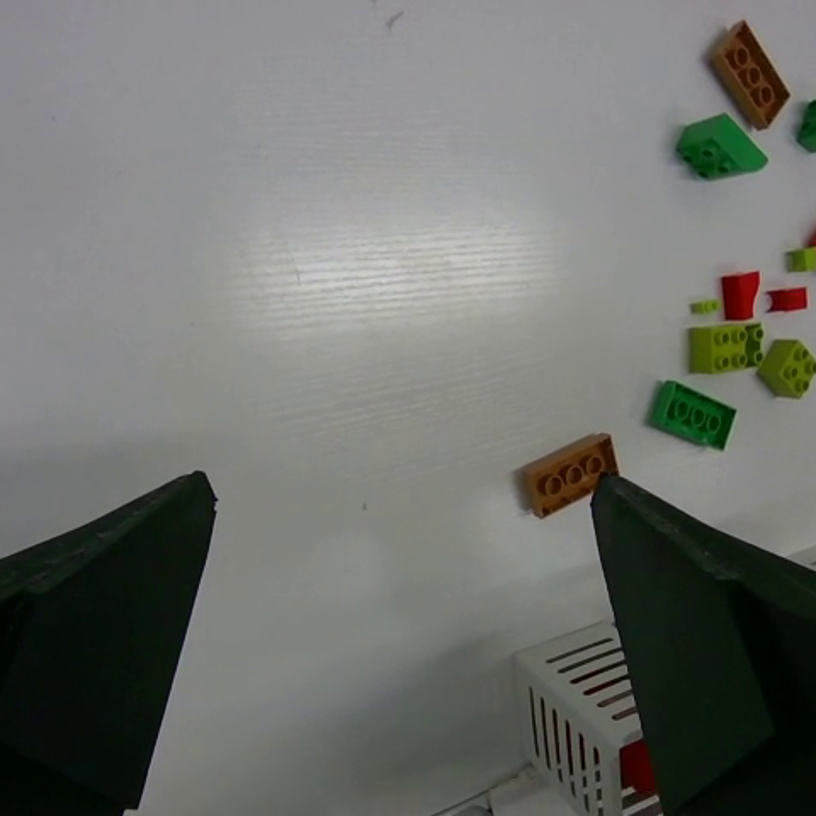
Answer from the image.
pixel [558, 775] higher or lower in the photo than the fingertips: Lower.
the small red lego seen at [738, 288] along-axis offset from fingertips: 27.1 cm.
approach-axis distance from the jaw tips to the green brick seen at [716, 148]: 30.6 cm.
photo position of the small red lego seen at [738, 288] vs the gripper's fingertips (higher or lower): Higher.
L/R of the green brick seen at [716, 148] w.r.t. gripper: Right.
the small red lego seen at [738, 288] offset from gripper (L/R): Right 22.0 cm.
